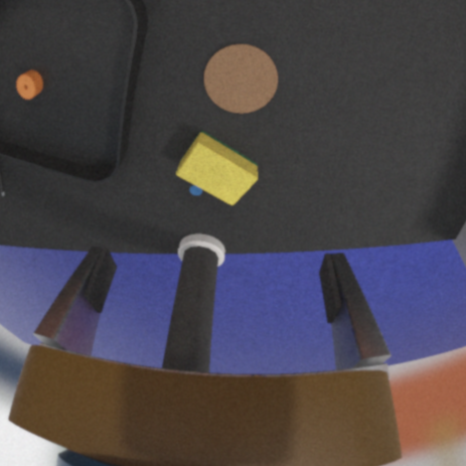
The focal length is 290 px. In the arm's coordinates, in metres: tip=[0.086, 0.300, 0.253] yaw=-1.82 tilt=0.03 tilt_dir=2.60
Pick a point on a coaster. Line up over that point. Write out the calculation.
Coaster: pixel (241, 79)
Going straight down, the gripper lands at: (241, 67)
Gap right in the image ≈ 0.000 m
Gap up in the image ≈ -0.016 m
Image right, in the arm's axes = (cos(yaw), sin(yaw)) = (cos(-1.82), sin(-1.82)) = (-0.247, -0.969)
Image up, in the arm's axes = (-sin(yaw), cos(yaw)) = (0.969, -0.247)
Move = gap right · image right + gap up · image up = 0.000 · (-0.247, -0.969) + (-0.016) · (0.969, -0.247) = (-0.016, 0.004) m
New position = tip + move = (0.086, 0.300) + (-0.016, 0.004) = (0.070, 0.304) m
Length of the move = √((-0.016)² + 0.004²) = 0.016 m
Lined up before the move (within 0.02 m)? 0.016 < 0.02, so yes
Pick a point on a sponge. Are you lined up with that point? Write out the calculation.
Sponge: pixel (217, 168)
Going straight down, the gripper lands at: (241, 67)
Gap right in the image ≈ -0.030 m
Gap up in the image ≈ -0.128 m
Image right, in the arm's axes = (cos(yaw), sin(yaw)) = (cos(-1.82), sin(-1.82)) = (-0.247, -0.969)
Image up, in the arm's axes = (-sin(yaw), cos(yaw)) = (0.969, -0.247)
Move = gap right · image right + gap up · image up = -0.030 · (-0.247, -0.969) + (-0.128) · (0.969, -0.247) = (-0.117, 0.061) m
New position = tip + move = (0.086, 0.300) + (-0.117, 0.061) = (-0.031, 0.361) m
Length of the move = √((-0.117)² + 0.061²) = 0.132 m
Lined up (within 0.02 m)? 0.132 ≥ 0.02, so no
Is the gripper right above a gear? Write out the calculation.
Gear: pixel (29, 85)
Going straight down, the gripper lands at: (241, 67)
Gap right in the image ≈ -0.302 m
Gap up in the image ≈ 0.013 m, after correcting for the viewing angle (in raw pixels, the point is below the landing spot)
Image right, in the arm's axes = (cos(yaw), sin(yaw)) = (cos(-1.82), sin(-1.82)) = (-0.247, -0.969)
Image up, in the arm's axes = (-sin(yaw), cos(yaw)) = (0.969, -0.247)
Move = gap right · image right + gap up · image up = -0.302 · (-0.247, -0.969) + 0.013 · (0.969, -0.247) = (0.087, 0.289) m
New position = tip + move = (0.086, 0.300) + (0.087, 0.289) = (0.173, 0.589) m
Length of the move = √(0.087² + 0.289²) = 0.302 m
Lined up (within 0.02 m)? 0.302 ≥ 0.02, so no
